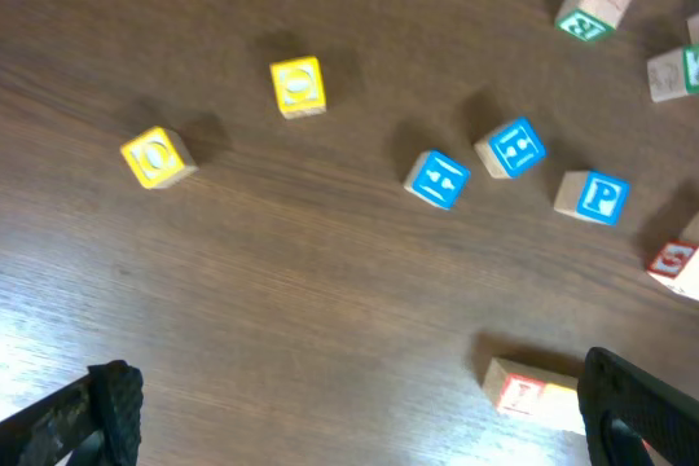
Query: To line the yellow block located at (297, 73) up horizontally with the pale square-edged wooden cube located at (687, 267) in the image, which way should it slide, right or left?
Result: Right.
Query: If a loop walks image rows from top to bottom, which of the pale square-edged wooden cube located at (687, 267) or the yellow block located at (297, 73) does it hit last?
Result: The pale square-edged wooden cube.
